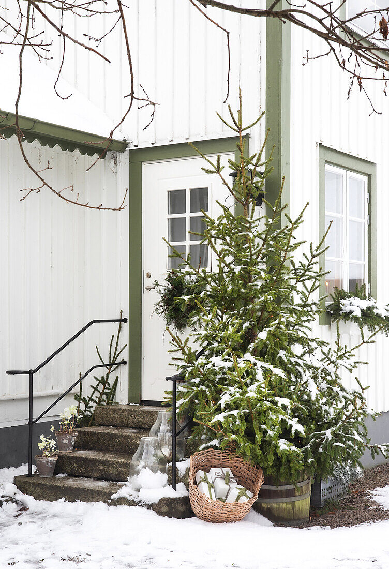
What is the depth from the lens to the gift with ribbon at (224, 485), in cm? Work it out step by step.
Edges: (223, 467), (223, 500)
Real size across the view ~ 23.5 cm
Size in pixels = 500 - 467 = 33 px
Focal length ~ 640 px
Depth = focal length * real size / size in pixels = 640 * 23.5 / 33 = 455.8 cm
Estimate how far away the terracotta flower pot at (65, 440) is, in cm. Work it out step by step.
Edges: (54, 434), (77, 434)
Real size across the view ~ 20.0 cm
Size in pixels = 77 - 54 = 23 px
Depth = focal length * real size / size in pixels = 640 * 20.0 / 23 = 556.5 cm
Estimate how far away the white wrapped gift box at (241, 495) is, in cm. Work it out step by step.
Edges: (227, 495), (253, 495)
Real size across the view ~ 18.4 cm
Size in pixels = 253 - 227 = 26 px
Depth = focal length * real size / size in pixels = 640 * 18.4 / 26 = 452.9 cm
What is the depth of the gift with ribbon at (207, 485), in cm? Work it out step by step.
Edges: (202, 470), (209, 498)
Real size across the view ~ 20.8 cm
Size in pixels = sqrt((209 - 202)**2 + (498 - 470)**2) = 29 px
Depth = focal length * real size / size in pixels = 640 * 20.8 / 29 = 459.0 cm
